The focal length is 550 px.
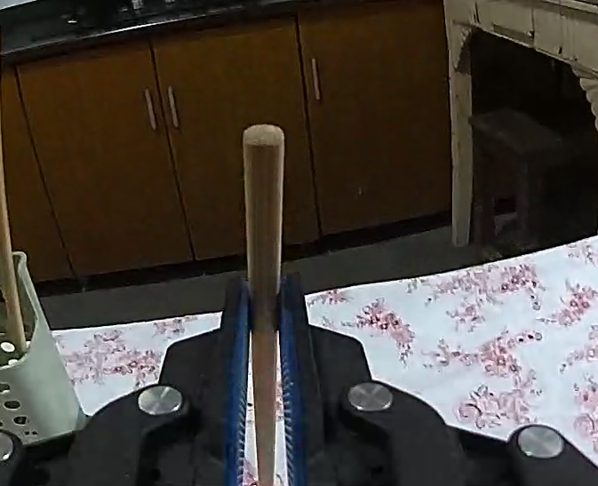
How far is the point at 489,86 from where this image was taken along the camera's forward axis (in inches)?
56.58

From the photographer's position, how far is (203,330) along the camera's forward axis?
455mm

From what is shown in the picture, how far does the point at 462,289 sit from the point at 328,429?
406 millimetres

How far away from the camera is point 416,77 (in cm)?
145.9

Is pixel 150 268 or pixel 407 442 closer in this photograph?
pixel 407 442

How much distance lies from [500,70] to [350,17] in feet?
1.513

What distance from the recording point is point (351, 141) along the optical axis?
153.1cm

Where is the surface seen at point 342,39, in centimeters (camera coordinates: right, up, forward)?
(11.9, 53.2, 137.6)

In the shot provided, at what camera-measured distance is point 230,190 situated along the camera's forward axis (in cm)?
154.7

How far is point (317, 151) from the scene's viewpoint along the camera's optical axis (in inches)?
60.19

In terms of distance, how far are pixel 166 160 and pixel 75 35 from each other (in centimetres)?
42.4

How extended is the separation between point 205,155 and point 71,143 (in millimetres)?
377

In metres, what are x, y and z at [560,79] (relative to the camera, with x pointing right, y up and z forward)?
(0.809, 0.470, 1.493)

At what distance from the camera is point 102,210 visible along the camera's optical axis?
151.2cm

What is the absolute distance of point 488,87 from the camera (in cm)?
143.8

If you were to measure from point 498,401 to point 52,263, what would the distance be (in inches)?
59.63

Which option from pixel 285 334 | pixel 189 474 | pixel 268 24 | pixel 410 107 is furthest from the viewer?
pixel 410 107

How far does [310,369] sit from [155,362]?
1.165ft

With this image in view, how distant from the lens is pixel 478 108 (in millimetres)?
1456

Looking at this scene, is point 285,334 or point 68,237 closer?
point 285,334

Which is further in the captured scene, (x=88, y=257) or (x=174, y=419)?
(x=88, y=257)

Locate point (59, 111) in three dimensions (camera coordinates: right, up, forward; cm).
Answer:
(-64.3, 34.0, 134.6)

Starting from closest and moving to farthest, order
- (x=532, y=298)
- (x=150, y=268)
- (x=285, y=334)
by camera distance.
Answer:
(x=285, y=334) < (x=532, y=298) < (x=150, y=268)
